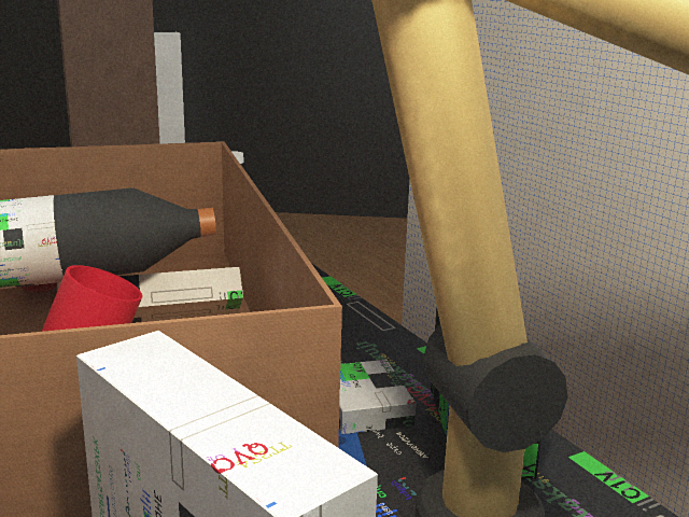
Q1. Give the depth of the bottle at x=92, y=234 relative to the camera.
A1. 782 millimetres

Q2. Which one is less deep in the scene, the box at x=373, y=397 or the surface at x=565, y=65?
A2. the box at x=373, y=397

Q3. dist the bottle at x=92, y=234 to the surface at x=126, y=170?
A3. 346 millimetres

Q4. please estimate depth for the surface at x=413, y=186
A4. 501 millimetres

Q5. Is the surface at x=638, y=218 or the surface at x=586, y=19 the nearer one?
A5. the surface at x=586, y=19

